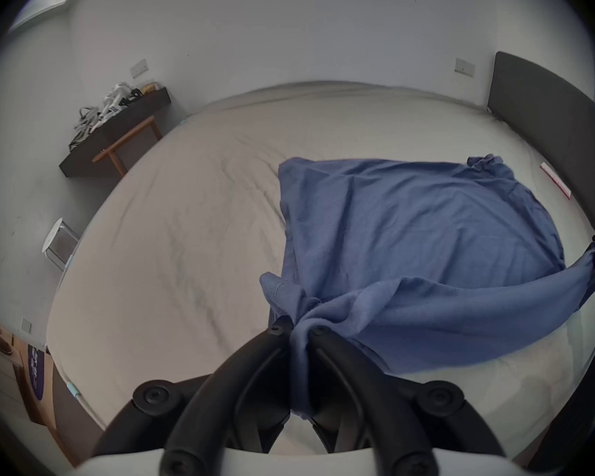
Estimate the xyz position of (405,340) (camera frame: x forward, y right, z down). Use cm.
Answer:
(14.2, 9.6, 9.3)

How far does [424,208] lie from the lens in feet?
0.912

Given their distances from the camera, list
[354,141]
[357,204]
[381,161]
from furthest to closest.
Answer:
[354,141] → [381,161] → [357,204]

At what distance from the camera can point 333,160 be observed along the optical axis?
0.378 metres

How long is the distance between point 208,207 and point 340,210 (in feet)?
0.788

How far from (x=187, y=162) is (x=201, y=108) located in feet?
2.678

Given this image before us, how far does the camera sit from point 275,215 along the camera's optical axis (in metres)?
0.307

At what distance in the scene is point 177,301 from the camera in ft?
0.763

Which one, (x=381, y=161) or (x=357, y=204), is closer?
(x=357, y=204)

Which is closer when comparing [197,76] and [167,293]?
[167,293]

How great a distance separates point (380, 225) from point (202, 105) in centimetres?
141.4

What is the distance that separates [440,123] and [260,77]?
101.5 centimetres

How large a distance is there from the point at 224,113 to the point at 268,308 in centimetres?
91.0

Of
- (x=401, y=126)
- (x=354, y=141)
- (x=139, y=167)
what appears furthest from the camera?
(x=139, y=167)

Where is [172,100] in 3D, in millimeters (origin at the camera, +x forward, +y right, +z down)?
(982, -904, -977)

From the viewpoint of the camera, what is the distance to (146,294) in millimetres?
241

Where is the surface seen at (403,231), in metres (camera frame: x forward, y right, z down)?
(0.257, 0.153, -0.009)

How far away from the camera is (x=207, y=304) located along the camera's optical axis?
228mm

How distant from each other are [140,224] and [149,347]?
0.913 feet

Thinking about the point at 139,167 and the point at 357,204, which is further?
the point at 139,167

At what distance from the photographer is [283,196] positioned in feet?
1.048

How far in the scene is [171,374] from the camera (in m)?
0.172

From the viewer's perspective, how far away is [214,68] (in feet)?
2.739
